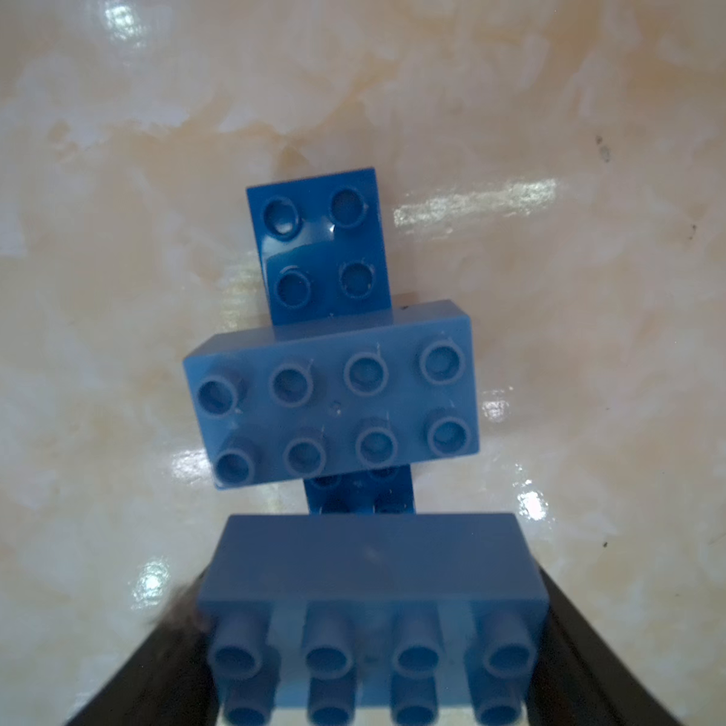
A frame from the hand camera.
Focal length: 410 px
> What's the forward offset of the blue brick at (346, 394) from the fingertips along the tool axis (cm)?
1.4 centimeters
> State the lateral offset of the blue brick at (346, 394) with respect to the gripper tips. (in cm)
left 0.5 centimeters
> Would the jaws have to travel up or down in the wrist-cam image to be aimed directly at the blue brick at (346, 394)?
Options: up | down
up
